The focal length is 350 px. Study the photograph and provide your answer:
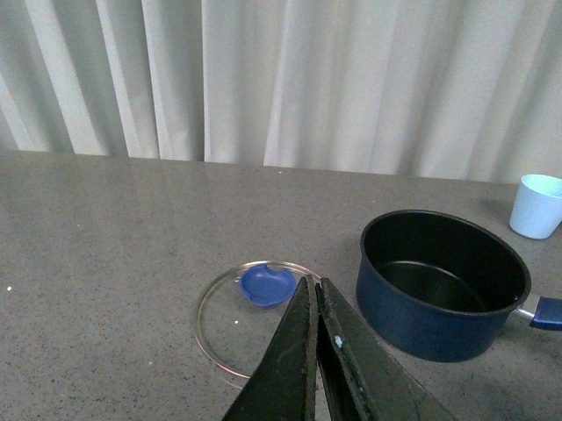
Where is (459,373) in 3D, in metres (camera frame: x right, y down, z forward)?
(0.180, 0.158, 0.347)

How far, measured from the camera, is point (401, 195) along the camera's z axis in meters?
0.657

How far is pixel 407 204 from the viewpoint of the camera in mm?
625

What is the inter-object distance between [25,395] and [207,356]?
0.164 meters

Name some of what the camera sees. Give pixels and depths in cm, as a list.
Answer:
- lid [255, 319]: 39.8 cm

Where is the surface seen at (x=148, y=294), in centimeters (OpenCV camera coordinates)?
(-16.0, 9.6, 42.7)

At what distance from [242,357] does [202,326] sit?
0.201ft

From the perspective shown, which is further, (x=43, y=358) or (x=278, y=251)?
(x=278, y=251)

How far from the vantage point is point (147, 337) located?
0.373 m

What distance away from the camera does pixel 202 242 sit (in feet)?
1.707

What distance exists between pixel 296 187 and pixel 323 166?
116mm

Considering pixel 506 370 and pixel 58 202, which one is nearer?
pixel 506 370

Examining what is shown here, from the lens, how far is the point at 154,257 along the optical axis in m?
0.489

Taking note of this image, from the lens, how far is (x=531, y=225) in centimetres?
53.9

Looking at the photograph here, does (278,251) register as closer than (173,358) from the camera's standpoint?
No

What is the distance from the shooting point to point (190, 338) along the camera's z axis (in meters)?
0.372

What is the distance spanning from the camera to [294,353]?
2.68 inches

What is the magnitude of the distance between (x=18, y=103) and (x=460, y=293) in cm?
88.4
